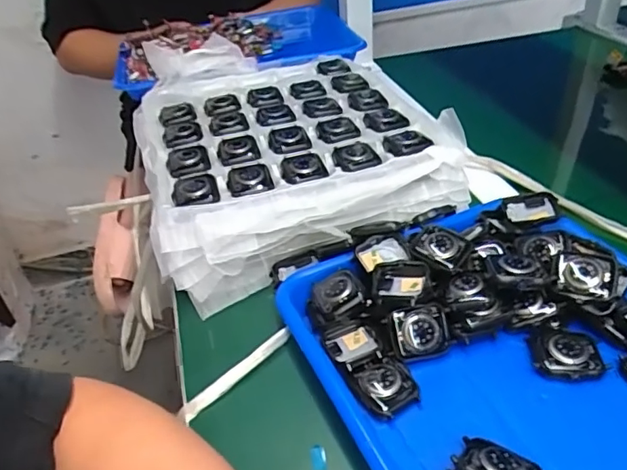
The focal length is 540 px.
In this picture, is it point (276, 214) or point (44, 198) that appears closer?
point (276, 214)

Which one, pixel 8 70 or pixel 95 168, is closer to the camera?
pixel 8 70

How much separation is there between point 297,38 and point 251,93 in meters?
0.298

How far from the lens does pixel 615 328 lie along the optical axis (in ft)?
1.217

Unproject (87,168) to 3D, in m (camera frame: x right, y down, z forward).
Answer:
(-0.598, -0.177, 1.430)

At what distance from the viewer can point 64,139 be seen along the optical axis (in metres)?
1.471

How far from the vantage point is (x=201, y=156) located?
0.507 m

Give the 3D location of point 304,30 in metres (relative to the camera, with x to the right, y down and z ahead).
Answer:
(-0.014, -0.332, 0.876)

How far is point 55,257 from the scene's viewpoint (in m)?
1.578

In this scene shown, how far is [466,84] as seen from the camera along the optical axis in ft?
3.314

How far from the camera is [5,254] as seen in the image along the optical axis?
4.785 feet

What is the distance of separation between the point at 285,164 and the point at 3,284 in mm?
1310

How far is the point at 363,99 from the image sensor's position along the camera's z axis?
57.3 centimetres

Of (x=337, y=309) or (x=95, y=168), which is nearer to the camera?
(x=337, y=309)

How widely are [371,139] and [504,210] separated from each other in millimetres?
136

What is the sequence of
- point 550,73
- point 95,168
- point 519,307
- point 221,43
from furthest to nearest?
1. point 95,168
2. point 550,73
3. point 221,43
4. point 519,307

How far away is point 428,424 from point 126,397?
0.186 m

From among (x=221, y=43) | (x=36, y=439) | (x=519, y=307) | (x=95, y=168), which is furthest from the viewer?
(x=95, y=168)

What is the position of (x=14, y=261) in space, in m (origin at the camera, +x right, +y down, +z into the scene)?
(-0.844, 0.074, 1.530)

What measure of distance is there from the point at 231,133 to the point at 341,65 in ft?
0.646

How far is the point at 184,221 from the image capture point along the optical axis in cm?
44.2

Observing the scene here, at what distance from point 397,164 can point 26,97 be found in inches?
48.20

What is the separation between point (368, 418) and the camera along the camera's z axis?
340 mm
